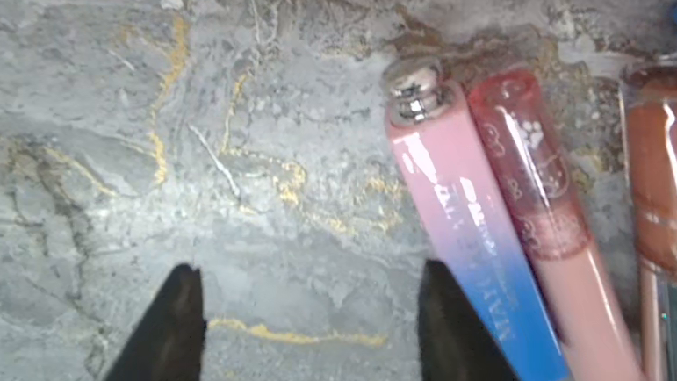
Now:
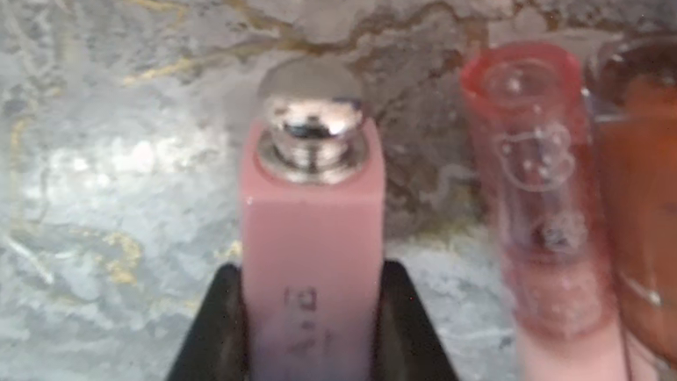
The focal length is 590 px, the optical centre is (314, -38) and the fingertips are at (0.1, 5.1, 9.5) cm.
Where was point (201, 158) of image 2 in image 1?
[359, 113]
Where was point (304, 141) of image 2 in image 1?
[412, 99]
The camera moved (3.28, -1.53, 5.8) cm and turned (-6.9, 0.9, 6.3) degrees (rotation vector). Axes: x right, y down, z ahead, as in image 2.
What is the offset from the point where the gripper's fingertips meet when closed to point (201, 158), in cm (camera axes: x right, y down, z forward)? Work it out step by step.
Same point in image 1: (359, 113)
Lens distortion: small
With the camera's turn undone = (359, 113) rotated by (6.9, -0.9, -6.3) degrees = (361, 34)
Shift in x = 361 - 201 = 160 px
Pixels from centre = 361 - 314 = 47 px
Depth = (focal length × move right - pixels from centre × move ahead) / shift = (590 × 3.28 - 47 × 5.8) / 160 = (1935.2 - 272.6) / 160 = 1662.6 / 160 = 10.4 cm
Right of the camera ≈ -2.0 cm
Down from the camera ≈ 3.2 cm
Offset = (right, down, depth) - fingertips = (-2.0, 3.2, 10.4) - (0.1, 5.1, 9.5) = (-2.1, -1.9, 0.9) cm
If I closed now, would that point be between the fingertips? no
